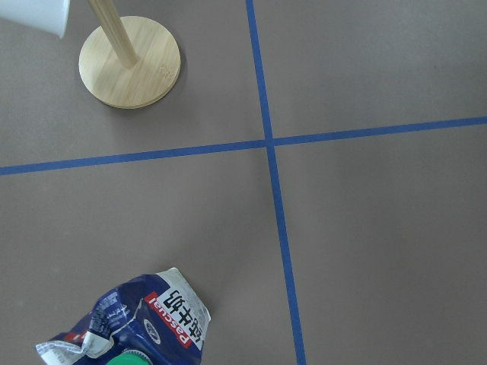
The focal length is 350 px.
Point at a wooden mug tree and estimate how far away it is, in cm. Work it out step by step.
Location: (129, 57)
Opposite edges: (81, 48), (180, 63)
Apparent size = √((180 − 81)² + (63 − 48)²) = 100 px
Real size ≈ 12.8 cm
Distance from the camera = focal length × real size ÷ apparent size = 350 × 12.8 ÷ 100 = 44.8 cm
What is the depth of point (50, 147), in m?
0.435
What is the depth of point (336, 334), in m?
0.397
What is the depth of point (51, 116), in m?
0.443
